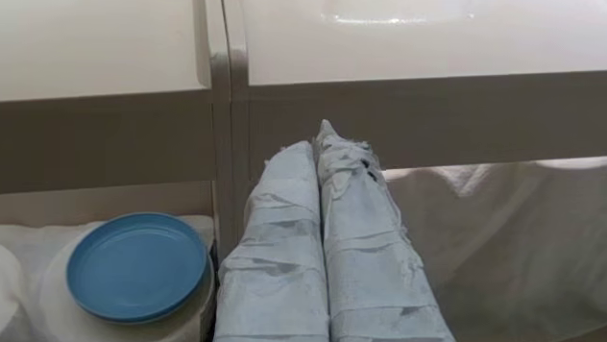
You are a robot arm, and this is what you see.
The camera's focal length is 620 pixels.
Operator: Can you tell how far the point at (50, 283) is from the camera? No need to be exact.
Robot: Its depth is about 83 centimetres.
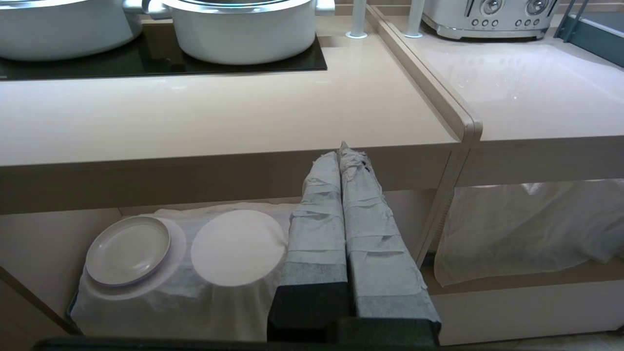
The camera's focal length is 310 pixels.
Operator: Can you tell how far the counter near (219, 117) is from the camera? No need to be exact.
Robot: Its depth is about 50 centimetres.
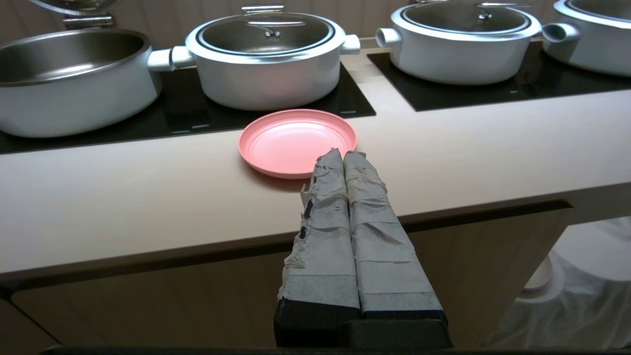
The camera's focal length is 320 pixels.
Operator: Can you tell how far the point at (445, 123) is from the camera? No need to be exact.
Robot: Its depth is about 61 centimetres.
